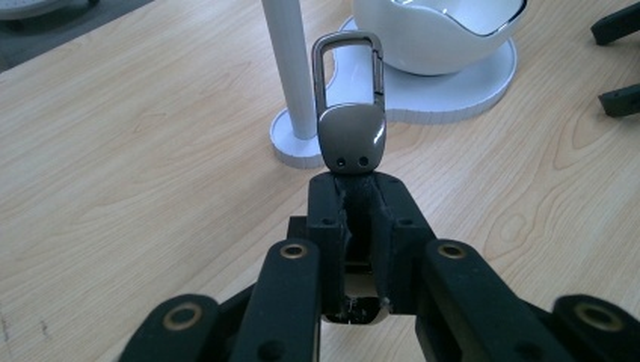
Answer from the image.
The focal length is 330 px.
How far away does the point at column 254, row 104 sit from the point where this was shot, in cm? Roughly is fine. roughly 30 cm
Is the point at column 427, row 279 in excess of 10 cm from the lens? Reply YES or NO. NO
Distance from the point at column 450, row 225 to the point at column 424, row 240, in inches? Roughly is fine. roughly 7 in
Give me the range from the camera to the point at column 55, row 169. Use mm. roughly 278 mm
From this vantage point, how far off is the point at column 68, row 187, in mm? roughly 267 mm
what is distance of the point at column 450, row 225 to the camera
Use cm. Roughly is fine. roughly 23 cm
